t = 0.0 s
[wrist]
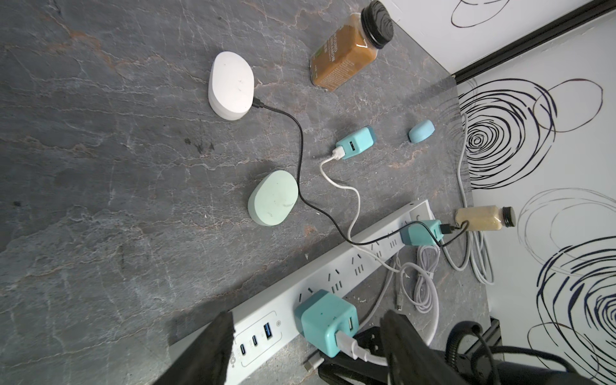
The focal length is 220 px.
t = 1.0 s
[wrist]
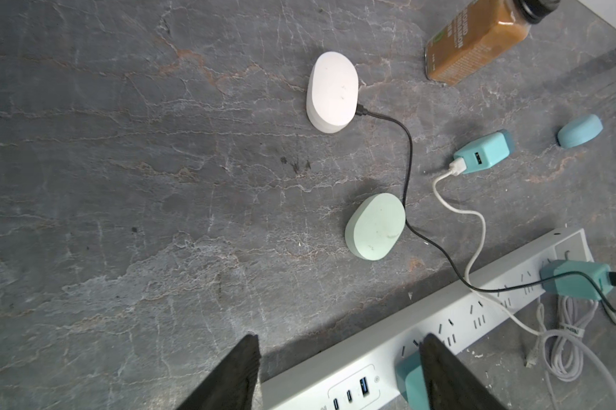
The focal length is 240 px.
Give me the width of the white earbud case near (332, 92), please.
approx. 4.2 centimeters
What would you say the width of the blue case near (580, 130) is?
approx. 3.5 centimeters
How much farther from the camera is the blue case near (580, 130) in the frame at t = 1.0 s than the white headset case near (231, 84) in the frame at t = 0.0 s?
13.2 centimeters
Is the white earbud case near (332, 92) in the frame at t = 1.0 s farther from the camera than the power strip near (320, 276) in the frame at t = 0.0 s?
no
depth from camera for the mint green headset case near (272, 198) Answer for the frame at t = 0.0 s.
approx. 21.5 centimeters
